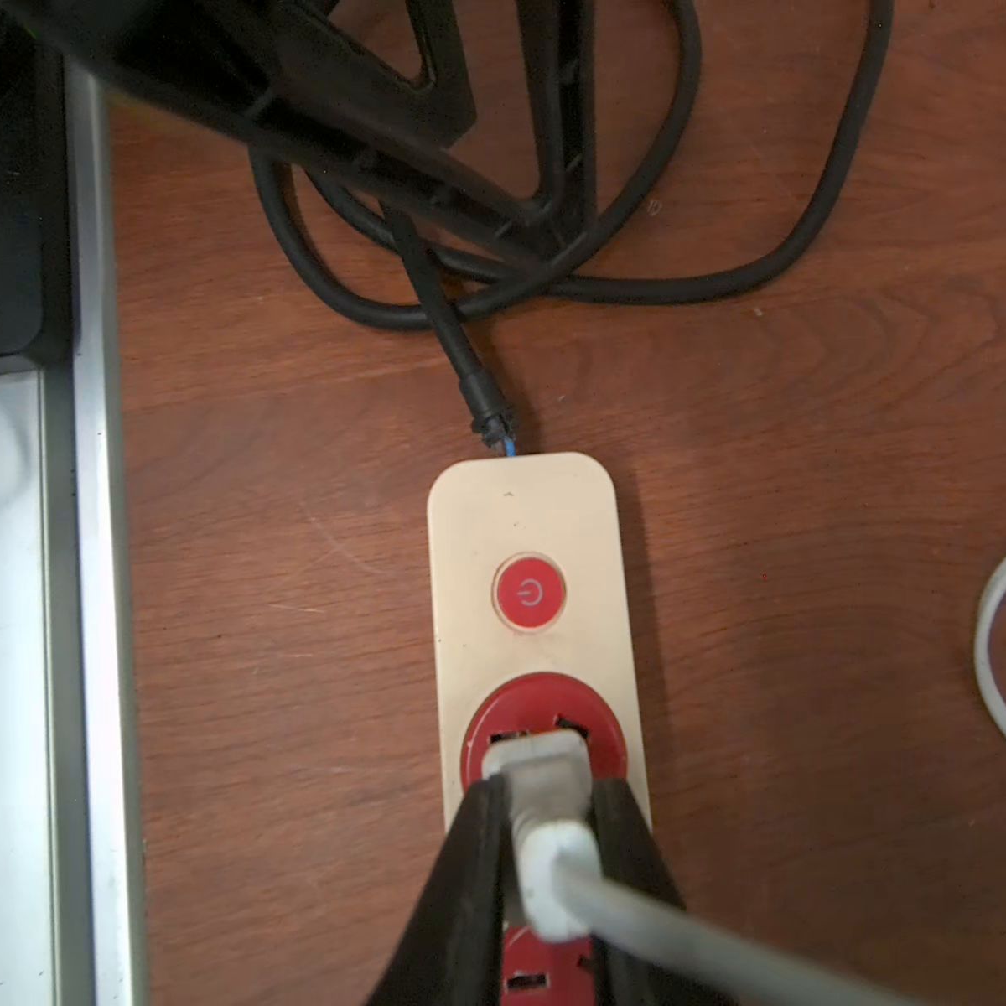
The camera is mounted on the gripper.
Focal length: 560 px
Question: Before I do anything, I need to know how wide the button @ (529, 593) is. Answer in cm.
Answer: Roughly 1.6 cm

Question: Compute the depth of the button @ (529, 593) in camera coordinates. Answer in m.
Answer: Roughly 0.128 m

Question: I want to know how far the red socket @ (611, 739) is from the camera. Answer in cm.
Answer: Roughly 12.3 cm

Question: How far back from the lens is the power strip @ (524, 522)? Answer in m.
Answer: Roughly 0.130 m

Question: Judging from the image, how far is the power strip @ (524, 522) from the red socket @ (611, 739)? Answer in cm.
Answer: Roughly 4.8 cm

